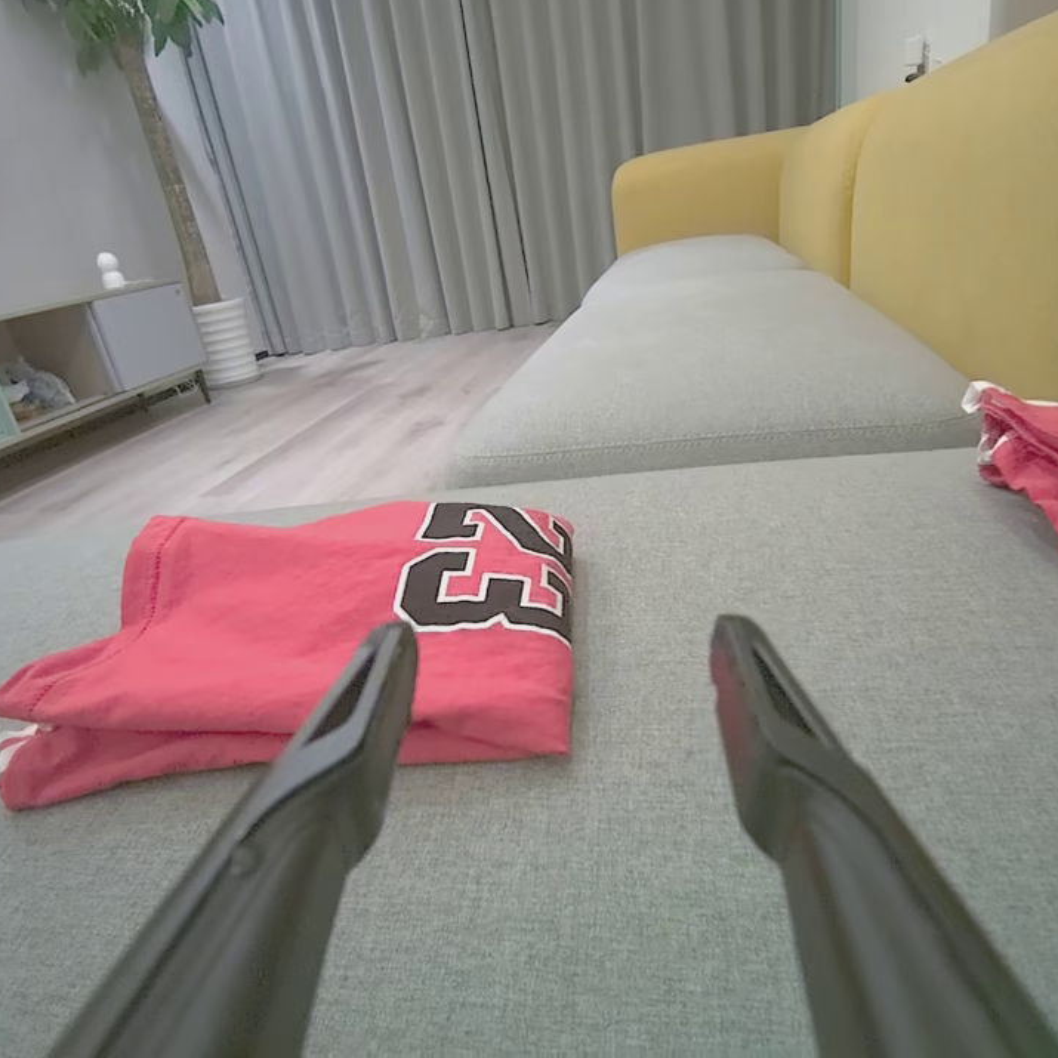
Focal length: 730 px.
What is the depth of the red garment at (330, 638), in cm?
28.2
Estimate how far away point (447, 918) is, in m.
0.207
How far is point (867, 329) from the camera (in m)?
0.889
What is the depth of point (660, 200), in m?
2.779
